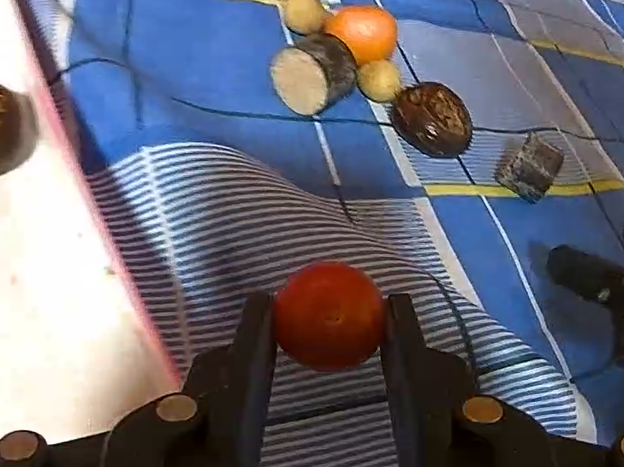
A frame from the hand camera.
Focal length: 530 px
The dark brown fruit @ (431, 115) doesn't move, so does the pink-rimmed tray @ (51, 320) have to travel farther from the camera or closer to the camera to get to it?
farther

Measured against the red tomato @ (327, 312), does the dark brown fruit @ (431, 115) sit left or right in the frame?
right

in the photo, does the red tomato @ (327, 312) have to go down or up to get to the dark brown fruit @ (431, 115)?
up

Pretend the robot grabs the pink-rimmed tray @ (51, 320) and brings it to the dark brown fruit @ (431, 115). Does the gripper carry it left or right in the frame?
right

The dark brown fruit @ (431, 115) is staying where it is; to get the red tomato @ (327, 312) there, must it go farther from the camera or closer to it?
farther

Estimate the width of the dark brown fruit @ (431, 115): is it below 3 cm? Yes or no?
No

